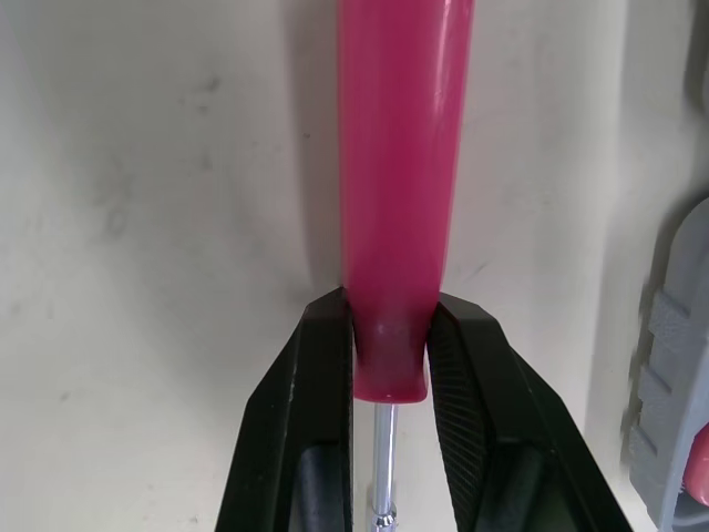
- the point at (132, 237) depth value: 8.6 cm
- distance between the point at (172, 374) and the point at (132, 237): 3.5 cm
- camera-to-point at (607, 282) distance: 10.8 cm
- the point at (172, 374) camera distance: 10.3 cm
- d(the point at (607, 282), the point at (136, 401)): 12.0 cm
- viewer distance to the point at (124, 316): 9.4 cm
- farther one between the point at (188, 128) and the point at (136, 401): the point at (136, 401)
- measured depth of the point at (19, 198): 7.9 cm
